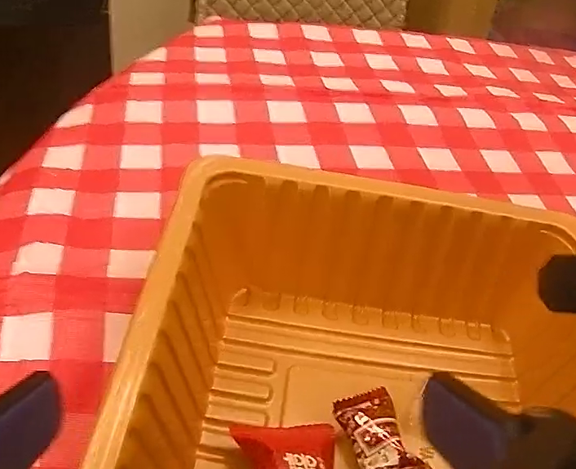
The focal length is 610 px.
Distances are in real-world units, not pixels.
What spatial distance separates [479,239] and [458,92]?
0.920ft

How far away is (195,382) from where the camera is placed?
0.259 meters

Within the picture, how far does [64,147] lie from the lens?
410 mm

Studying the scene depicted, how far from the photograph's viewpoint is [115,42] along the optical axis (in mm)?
1420

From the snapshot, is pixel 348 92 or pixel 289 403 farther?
pixel 348 92

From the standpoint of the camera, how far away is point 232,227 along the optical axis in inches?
12.08

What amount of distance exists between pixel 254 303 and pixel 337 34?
0.385 m

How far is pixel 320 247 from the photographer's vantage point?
314mm

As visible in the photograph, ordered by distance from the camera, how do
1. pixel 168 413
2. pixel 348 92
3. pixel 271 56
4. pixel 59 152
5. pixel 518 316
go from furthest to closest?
pixel 271 56 → pixel 348 92 → pixel 59 152 → pixel 518 316 → pixel 168 413

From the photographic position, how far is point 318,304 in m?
0.327

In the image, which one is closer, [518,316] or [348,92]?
[518,316]

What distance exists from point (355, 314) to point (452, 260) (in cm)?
6.0

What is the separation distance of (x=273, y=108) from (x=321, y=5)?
0.780m

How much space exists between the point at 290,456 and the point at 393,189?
0.143 meters

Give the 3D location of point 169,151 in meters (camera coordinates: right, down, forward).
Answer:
(-0.084, -0.059, 0.422)

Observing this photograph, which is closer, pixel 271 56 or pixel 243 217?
pixel 243 217

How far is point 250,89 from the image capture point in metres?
0.495

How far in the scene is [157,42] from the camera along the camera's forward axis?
143.8 centimetres

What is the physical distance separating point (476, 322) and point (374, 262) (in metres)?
0.072

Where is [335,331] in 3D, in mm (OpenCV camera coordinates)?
(25, 50, 315)

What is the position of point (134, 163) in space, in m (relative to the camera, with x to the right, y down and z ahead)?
(-0.105, -0.049, 0.408)

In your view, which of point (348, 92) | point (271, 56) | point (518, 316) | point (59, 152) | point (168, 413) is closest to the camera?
point (168, 413)

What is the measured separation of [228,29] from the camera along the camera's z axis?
59.1 centimetres
